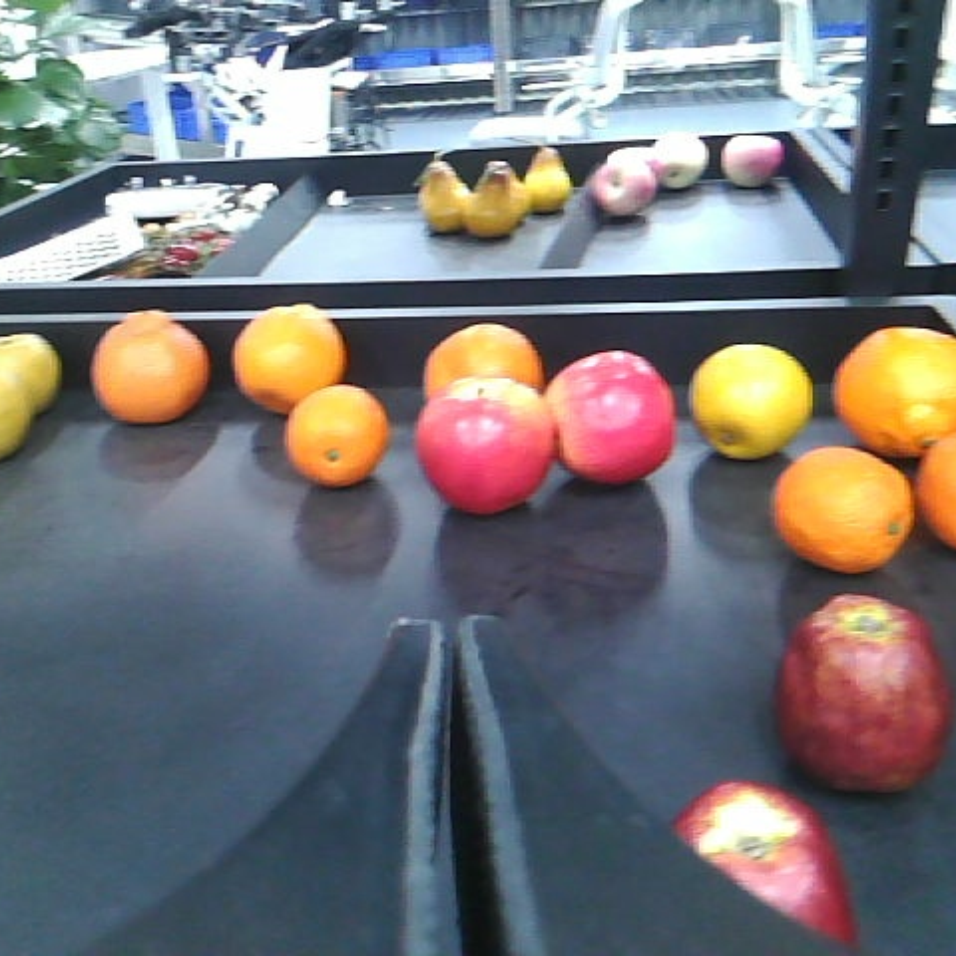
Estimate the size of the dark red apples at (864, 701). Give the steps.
Real size ≈ 8.3 cm
Edge pixels: (864, 596), (864, 791)
Size in the image = 791 - 596 = 195 px
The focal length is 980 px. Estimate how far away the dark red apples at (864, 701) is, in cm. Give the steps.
Depth = focal length × real size / size in the image = 980 × 8.3 / 195 = 41.7 cm
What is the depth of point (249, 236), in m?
1.323
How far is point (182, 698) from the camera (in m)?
0.538
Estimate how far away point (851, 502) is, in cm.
56.5
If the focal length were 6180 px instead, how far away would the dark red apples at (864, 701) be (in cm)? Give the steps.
Depth = focal length × real size / size in the image = 6180 × 8.3 / 195 = 263.0 cm
